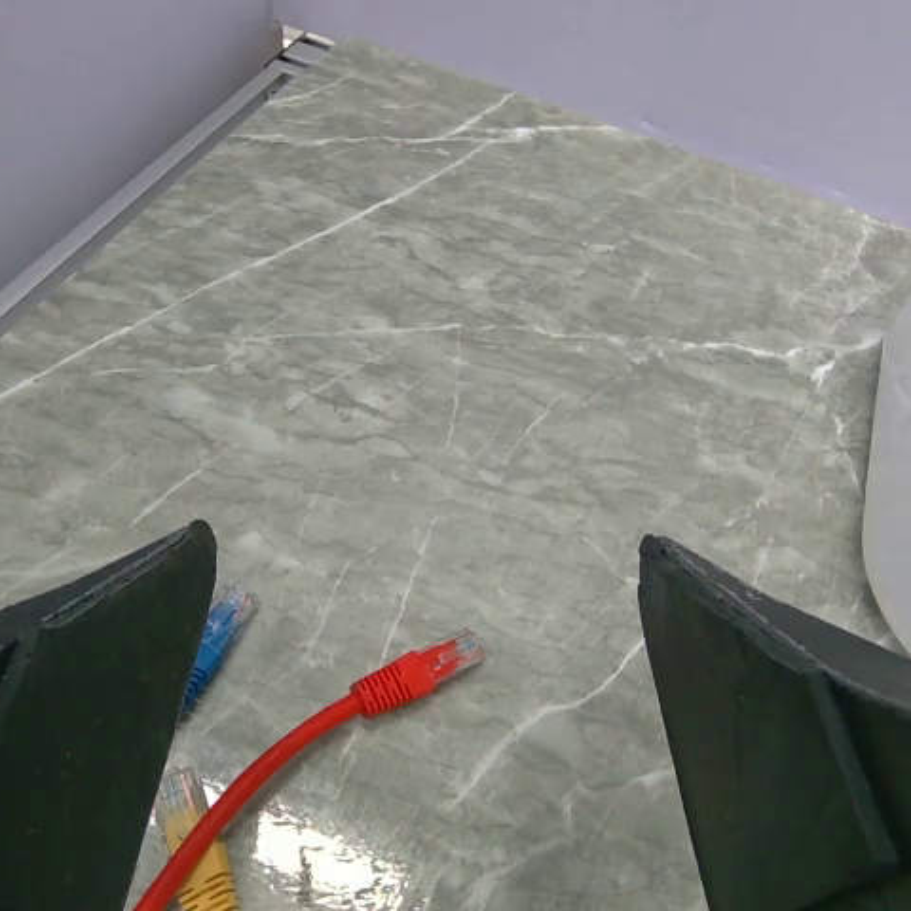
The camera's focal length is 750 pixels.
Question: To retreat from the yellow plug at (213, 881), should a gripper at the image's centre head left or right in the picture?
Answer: Right

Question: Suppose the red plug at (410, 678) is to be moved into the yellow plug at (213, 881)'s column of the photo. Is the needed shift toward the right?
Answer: No

